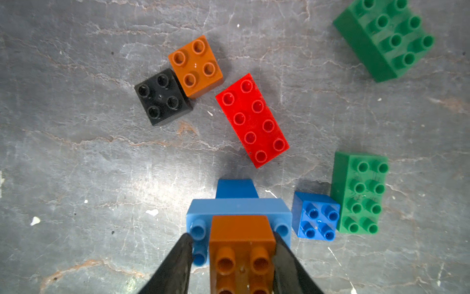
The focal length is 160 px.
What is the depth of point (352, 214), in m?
0.140
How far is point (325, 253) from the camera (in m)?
0.165
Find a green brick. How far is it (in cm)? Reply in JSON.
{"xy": [379, 27], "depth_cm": 11.6}
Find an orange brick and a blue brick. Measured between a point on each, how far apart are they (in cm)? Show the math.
Orange brick: pixel (193, 61), depth ~ 12.3 cm
Blue brick: pixel (315, 209), depth ~ 13.5 cm
Gap across the image ~ 14.6 cm
Depth gap = 13.5 - 12.3 = 1.2 cm
Distance = sqrt(gap across the image**2 + depth gap**2) = sqrt(14.6**2 + 1.2**2) = 14.6 cm
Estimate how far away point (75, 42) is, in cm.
14.0
